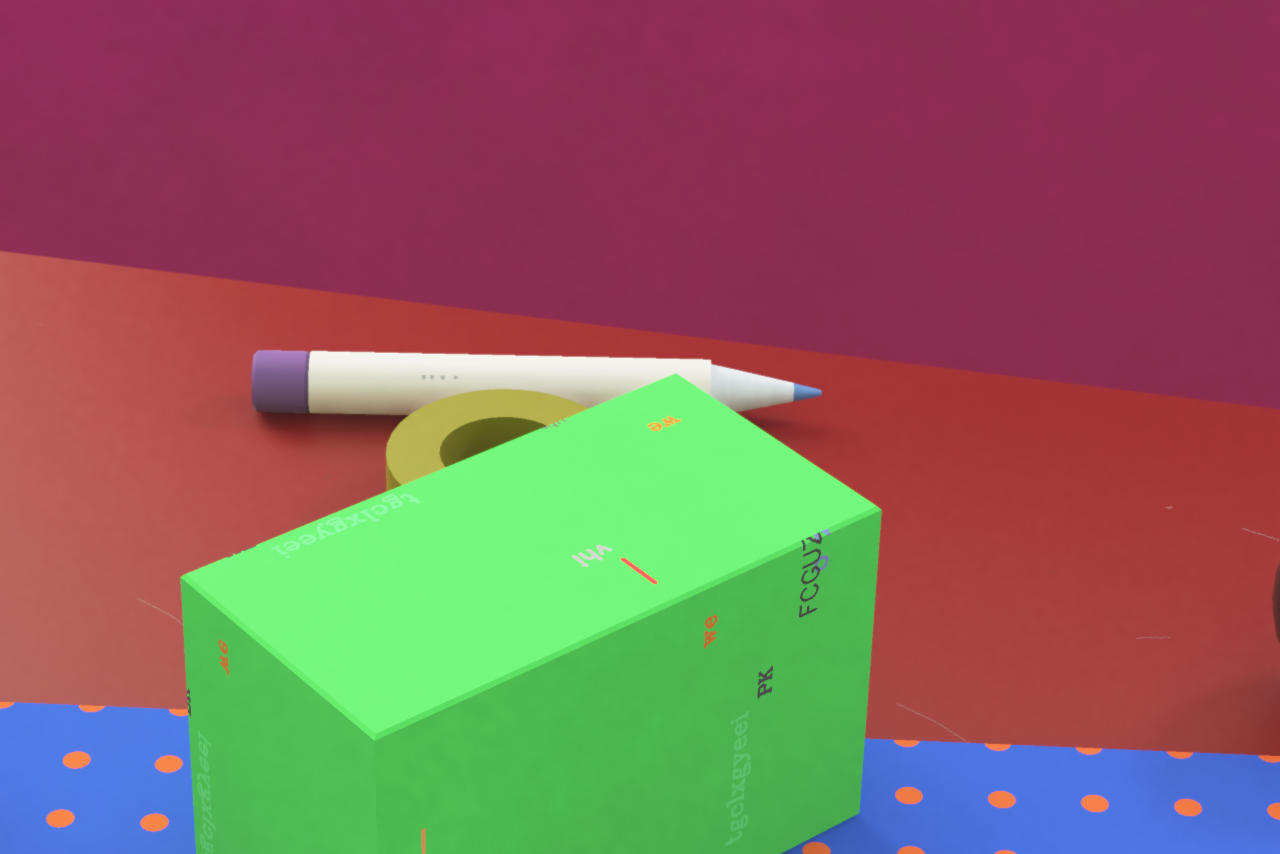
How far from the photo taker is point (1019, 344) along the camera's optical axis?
1.202m

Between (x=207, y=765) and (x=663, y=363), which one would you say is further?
(x=663, y=363)

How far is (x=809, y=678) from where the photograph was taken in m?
0.744

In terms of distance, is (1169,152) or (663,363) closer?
(663,363)

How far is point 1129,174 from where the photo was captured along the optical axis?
115.9 centimetres

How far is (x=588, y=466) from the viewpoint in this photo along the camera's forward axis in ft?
2.440

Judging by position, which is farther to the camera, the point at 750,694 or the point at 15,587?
the point at 15,587

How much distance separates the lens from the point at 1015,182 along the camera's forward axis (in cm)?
116.9

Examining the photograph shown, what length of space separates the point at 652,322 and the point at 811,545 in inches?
19.93

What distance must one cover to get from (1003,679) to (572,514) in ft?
0.476

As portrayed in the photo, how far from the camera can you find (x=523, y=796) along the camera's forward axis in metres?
0.700

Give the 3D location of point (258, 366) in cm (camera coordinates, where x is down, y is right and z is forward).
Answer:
(-1.6, -9.8, 90.7)

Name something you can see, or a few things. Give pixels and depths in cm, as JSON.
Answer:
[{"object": "marker", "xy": [470, 373], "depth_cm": 90.7}]

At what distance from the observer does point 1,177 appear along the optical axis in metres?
1.247

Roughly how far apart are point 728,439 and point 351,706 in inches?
4.77

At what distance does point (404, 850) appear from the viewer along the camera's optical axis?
0.684 meters

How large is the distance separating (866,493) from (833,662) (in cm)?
14.9

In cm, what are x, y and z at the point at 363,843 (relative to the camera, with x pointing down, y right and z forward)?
(8.0, -5.3, 68.2)
